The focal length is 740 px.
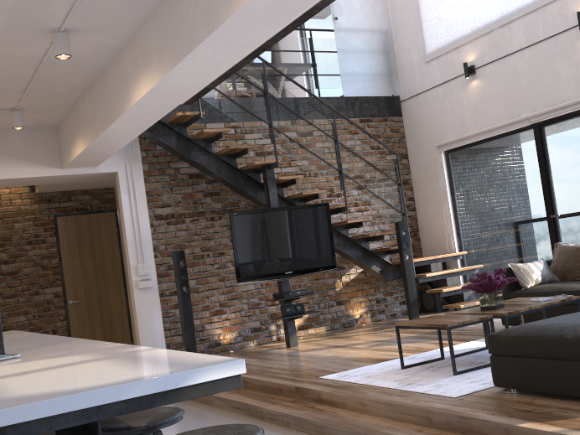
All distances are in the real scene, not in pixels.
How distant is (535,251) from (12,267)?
626 centimetres

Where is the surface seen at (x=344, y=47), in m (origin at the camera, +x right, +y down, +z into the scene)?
(0.71, -2.22, 9.69)

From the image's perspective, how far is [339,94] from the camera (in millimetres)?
11583

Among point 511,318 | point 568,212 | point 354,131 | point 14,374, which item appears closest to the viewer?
point 14,374

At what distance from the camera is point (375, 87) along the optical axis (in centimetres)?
985

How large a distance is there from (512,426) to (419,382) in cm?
141

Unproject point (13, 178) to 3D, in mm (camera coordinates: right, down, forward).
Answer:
(-2828, -394, 7782)

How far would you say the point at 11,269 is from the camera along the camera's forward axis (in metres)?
9.29

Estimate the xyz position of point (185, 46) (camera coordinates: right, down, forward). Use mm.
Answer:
(-619, -1017, 4469)

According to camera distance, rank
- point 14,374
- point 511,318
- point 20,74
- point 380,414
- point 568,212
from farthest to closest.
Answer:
point 568,212, point 511,318, point 20,74, point 380,414, point 14,374

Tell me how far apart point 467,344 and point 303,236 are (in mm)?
2406

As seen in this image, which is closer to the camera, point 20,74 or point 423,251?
point 20,74

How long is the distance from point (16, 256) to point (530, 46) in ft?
21.5

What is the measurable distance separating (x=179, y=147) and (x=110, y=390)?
6536mm

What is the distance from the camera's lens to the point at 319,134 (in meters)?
8.32

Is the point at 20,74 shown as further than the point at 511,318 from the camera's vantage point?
No

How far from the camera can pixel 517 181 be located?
839 centimetres

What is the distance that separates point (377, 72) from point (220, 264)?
3.41m

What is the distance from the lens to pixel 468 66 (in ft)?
29.0

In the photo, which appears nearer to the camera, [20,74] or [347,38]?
[20,74]

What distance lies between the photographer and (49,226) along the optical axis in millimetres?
9547

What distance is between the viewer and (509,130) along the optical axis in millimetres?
8323

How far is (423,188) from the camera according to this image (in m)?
9.82
